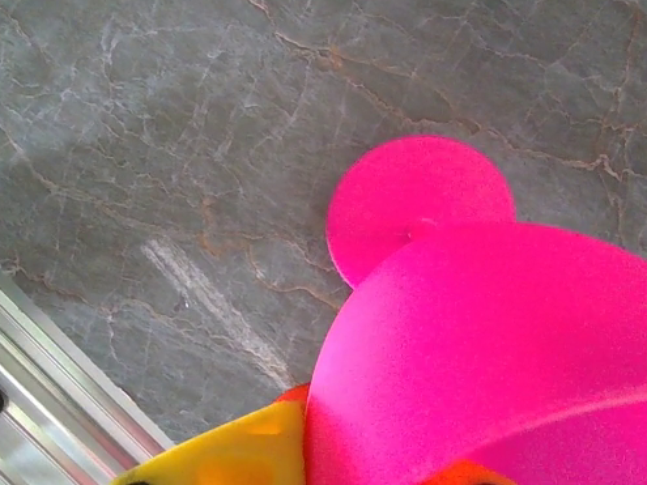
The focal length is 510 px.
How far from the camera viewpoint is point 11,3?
0.22 meters

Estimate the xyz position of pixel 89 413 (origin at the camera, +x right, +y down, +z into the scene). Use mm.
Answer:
(-120, 88, 259)

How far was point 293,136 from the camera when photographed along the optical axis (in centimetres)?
22.7

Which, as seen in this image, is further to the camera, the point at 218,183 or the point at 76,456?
the point at 76,456

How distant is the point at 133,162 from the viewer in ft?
0.77

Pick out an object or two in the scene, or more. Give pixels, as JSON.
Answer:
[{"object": "pink wine glass", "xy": [503, 344]}]

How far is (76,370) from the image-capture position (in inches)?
10.04

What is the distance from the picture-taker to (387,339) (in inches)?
3.07

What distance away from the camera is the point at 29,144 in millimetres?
235

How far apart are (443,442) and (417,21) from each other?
199 millimetres

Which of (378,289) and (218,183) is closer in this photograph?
(378,289)

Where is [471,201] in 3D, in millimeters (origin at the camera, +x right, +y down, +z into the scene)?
(63, -17, 218)

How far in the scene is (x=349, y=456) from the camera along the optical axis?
6.4cm

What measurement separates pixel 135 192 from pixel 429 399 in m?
0.20

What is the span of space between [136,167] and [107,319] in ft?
0.25

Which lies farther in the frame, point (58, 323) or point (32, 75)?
point (58, 323)

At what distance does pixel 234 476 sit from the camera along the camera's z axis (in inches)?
2.82

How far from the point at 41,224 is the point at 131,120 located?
0.07 m
